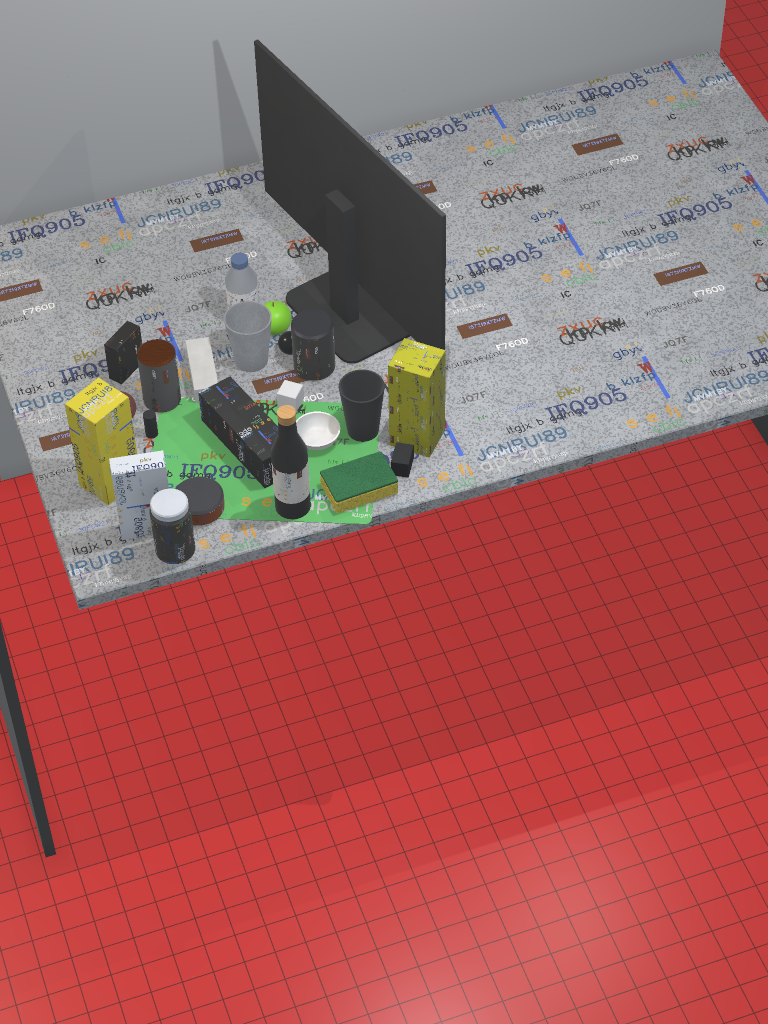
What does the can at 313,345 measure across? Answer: approx. 0.07 meters
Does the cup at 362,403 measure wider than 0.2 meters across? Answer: no
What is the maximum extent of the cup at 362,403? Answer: approx. 0.12 meters
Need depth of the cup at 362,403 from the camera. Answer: approx. 3.75 meters
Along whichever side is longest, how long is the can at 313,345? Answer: approx. 0.12 meters
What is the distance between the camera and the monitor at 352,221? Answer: approx. 3.83 meters
